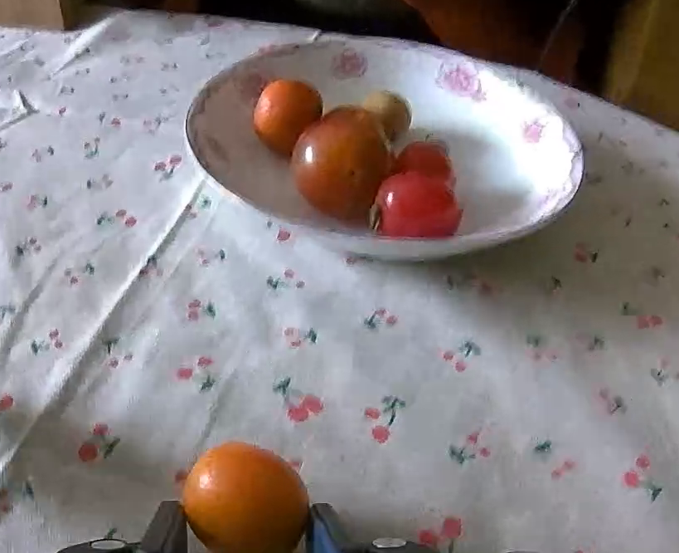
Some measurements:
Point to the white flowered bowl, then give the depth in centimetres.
<496, 132>, 31 cm
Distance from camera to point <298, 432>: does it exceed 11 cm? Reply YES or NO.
YES
